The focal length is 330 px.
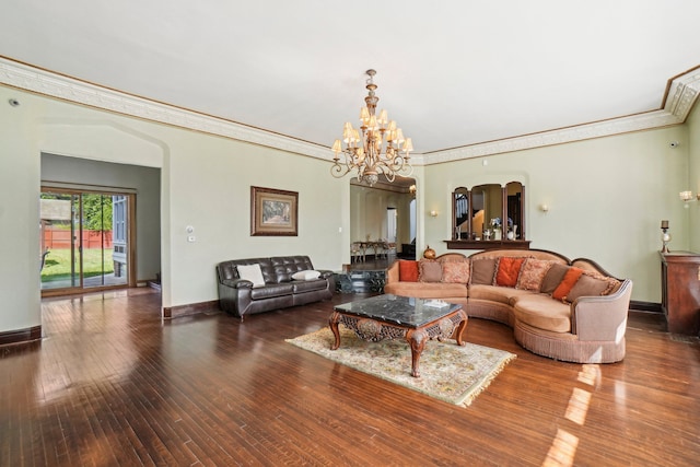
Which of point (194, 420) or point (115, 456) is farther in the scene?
point (194, 420)

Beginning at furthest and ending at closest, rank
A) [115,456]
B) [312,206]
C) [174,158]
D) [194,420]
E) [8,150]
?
[312,206] > [174,158] > [8,150] > [194,420] > [115,456]

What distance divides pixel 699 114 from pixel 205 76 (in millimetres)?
6614

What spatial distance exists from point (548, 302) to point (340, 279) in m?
4.20

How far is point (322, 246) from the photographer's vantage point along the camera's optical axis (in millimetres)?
7664

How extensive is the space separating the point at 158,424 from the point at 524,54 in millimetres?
4866

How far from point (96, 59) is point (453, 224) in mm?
6922

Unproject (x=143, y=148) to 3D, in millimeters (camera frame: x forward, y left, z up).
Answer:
(5254, 3304, 1367)

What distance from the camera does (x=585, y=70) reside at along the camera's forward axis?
400 cm

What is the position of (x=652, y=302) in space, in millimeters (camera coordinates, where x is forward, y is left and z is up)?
(5410, -4990, -1137)

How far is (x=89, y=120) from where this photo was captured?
460cm

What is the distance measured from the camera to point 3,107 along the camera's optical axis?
3.96 metres

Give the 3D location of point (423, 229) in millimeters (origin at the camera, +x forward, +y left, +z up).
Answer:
(8164, -1838, 109)

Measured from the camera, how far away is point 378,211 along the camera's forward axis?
522 inches

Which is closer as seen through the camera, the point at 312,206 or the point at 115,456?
the point at 115,456

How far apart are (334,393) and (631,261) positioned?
5.74 m

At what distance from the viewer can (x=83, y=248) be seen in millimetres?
7633

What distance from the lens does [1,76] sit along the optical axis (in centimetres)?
389

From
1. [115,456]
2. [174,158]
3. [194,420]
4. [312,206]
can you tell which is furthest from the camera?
[312,206]

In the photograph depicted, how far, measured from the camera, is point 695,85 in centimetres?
420

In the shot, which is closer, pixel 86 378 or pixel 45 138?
pixel 86 378

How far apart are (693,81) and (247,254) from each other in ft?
23.2

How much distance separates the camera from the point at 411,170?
26.3 ft
